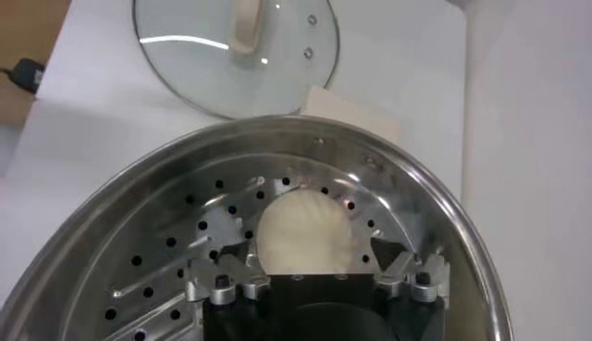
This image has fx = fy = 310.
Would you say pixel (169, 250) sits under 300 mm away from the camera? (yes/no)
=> yes
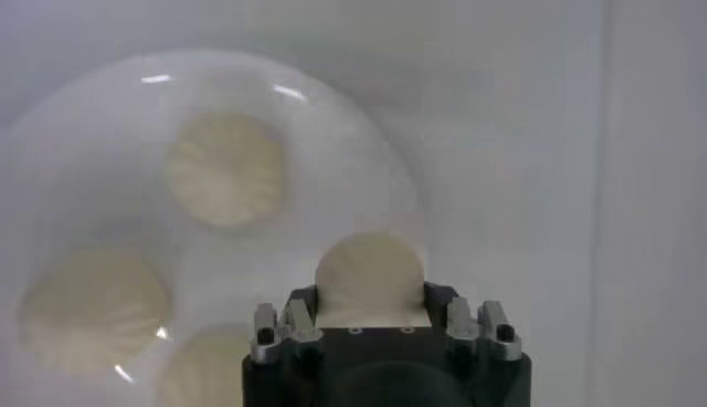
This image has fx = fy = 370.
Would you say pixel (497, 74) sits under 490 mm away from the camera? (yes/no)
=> yes
